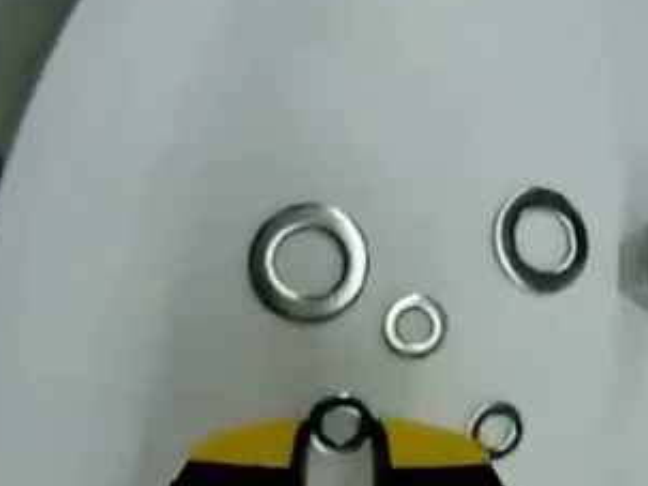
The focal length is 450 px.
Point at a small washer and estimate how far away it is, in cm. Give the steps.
Location: (418, 302)
Edges: (414, 294), (414, 356)
Size in the image = 356 - 294 = 62 px
Physical size: about 1.9 cm
Distance from the camera = focal length * physical size / size in the image = 450 * 1.9 / 62 = 13.8 cm
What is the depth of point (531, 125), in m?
0.148
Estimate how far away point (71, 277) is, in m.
0.137
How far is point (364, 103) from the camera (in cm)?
15.0
